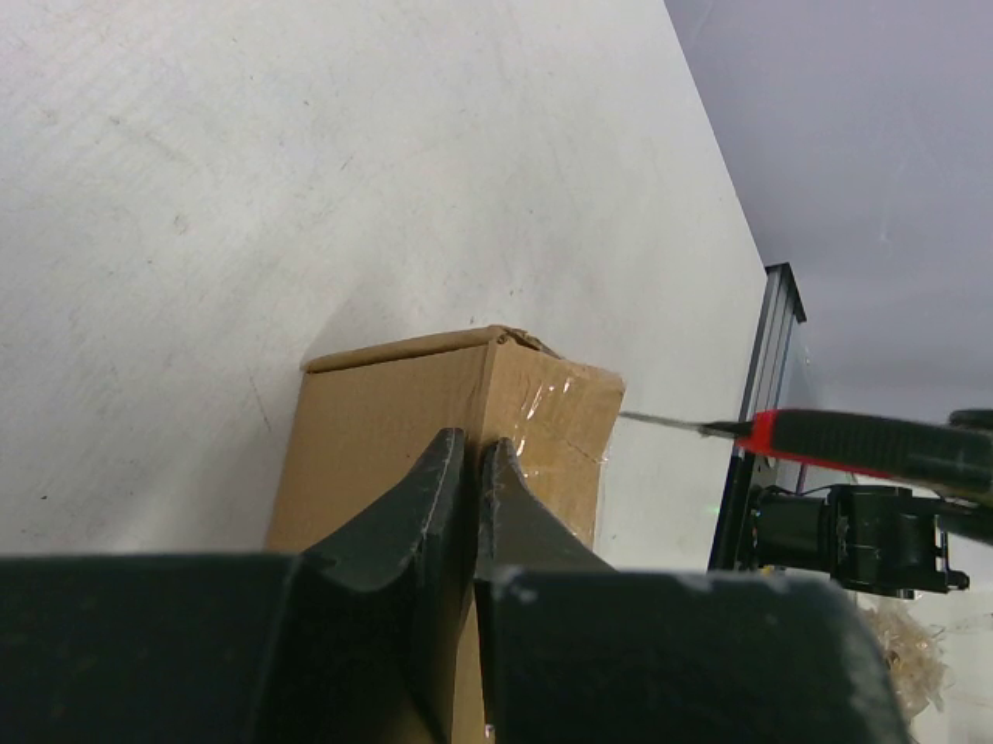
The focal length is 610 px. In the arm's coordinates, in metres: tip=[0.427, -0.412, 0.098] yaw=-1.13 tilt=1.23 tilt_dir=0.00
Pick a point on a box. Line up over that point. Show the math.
Box: pixel (374, 403)
Going straight down, the gripper lands at: (379, 449)
Gap right in the picture ~ -0.002 m
Gap up in the picture ~ 0.013 m
Picture right, in the arm's axes = (cos(yaw), sin(yaw)) = (cos(-1.13), sin(-1.13)) = (0.427, -0.904)
Picture up, in the arm's axes = (-sin(yaw), cos(yaw)) = (0.904, 0.427)
Move = gap right * picture right + gap up * picture up = -0.002 * (0.427, -0.904) + 0.013 * (0.904, 0.427) = (0.011, 0.007) m
Goal = tip + move = (0.427, -0.412) + (0.011, 0.007) = (0.438, -0.405) m
Distance to move = sqrt(0.011**2 + 0.007**2) = 0.013 m
Already lined up (within 0.02 m)? 0.013 < 0.02, so yes
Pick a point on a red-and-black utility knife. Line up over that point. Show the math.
Red-and-black utility knife: pixel (942, 458)
Going straight down, the gripper lands at: (379, 449)
Gap right in the picture ~ 0.083 m
Gap up in the picture ~ -0.002 m
Picture right, in the arm's axes = (cos(yaw), sin(yaw)) = (cos(-1.13), sin(-1.13)) = (0.427, -0.904)
Picture up, in the arm's axes = (-sin(yaw), cos(yaw)) = (0.904, 0.427)
Move = gap right * picture right + gap up * picture up = 0.083 * (0.427, -0.904) + (-0.002) * (0.904, 0.427) = (0.034, -0.076) m
Goal = tip + move = (0.427, -0.412) + (0.034, -0.076) = (0.461, -0.488) m
Distance to move = sqrt(0.034**2 + (-0.076)**2) = 0.083 m
Already lined up (within 0.02 m)? 0.083 >= 0.02, so no
